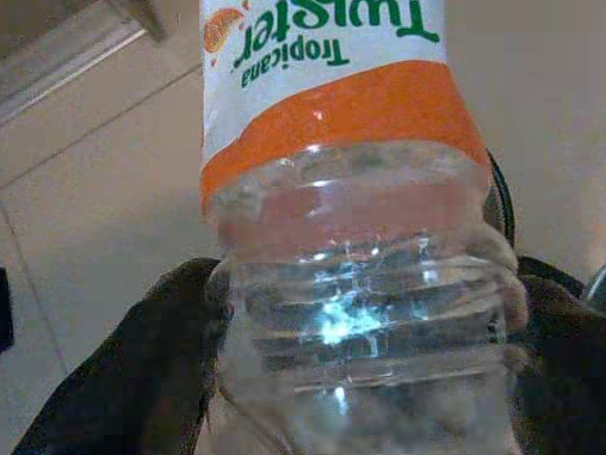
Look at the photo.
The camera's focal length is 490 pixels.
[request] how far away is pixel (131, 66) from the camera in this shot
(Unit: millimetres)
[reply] approximately 775 mm
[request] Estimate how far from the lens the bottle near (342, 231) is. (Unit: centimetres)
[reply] approximately 7.6 cm
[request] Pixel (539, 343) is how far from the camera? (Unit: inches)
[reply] approximately 2.9 in
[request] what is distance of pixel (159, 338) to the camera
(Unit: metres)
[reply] approximately 0.071 m
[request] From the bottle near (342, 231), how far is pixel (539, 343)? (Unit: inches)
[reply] approximately 1.4 in
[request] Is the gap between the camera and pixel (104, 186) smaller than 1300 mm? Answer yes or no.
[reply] yes
